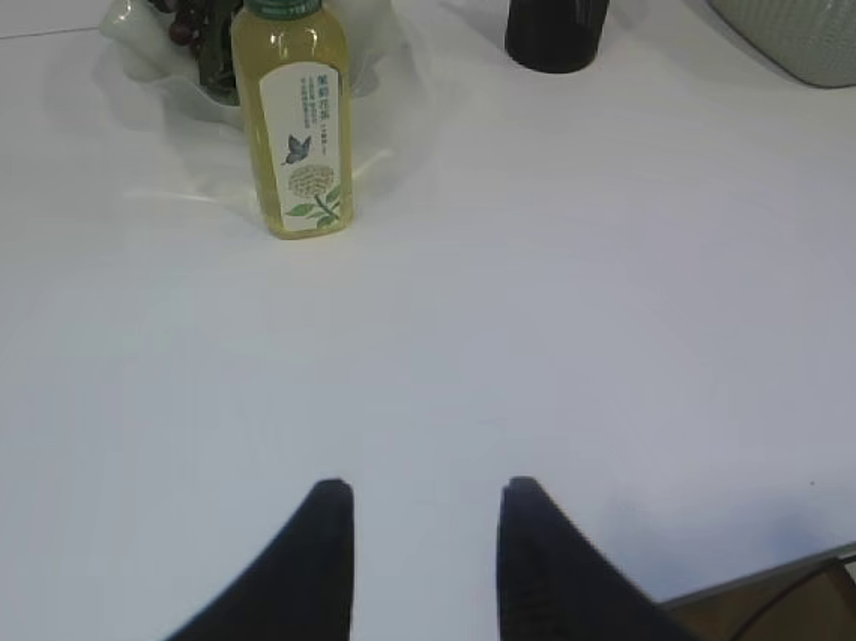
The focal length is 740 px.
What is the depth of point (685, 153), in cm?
56.4
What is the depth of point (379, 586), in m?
0.353
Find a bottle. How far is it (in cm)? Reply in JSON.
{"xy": [293, 134], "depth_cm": 42.6}
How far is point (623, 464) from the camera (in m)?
0.397
